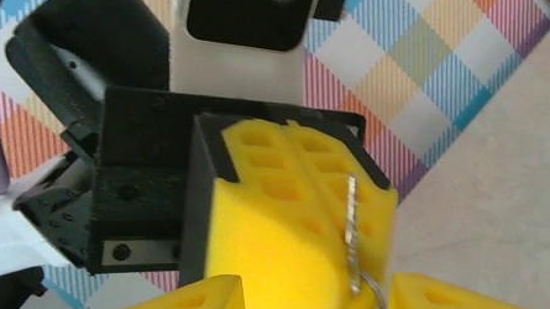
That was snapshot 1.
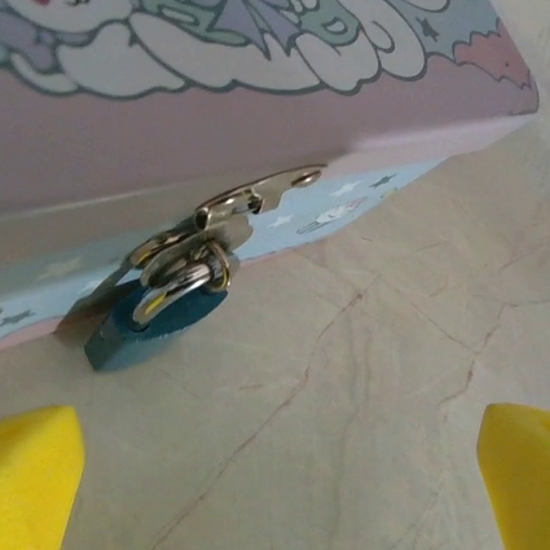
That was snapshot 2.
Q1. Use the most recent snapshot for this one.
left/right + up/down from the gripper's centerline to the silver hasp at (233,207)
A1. Move the gripper 0.3 in left and 1.7 in up.

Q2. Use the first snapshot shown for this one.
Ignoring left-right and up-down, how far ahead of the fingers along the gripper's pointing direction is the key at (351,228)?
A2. 0.7 in or so.

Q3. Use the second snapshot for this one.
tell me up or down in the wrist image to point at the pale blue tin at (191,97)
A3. Up from the camera's view.

